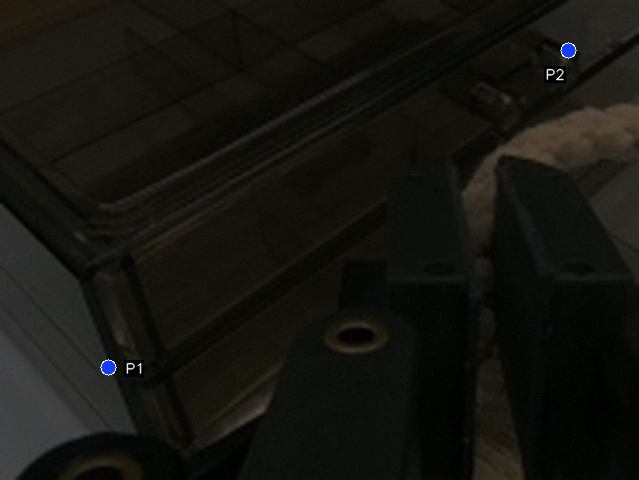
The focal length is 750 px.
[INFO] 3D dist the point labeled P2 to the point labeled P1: 14.2 cm
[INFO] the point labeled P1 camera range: 14.4 cm
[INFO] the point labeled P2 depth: 20.0 cm
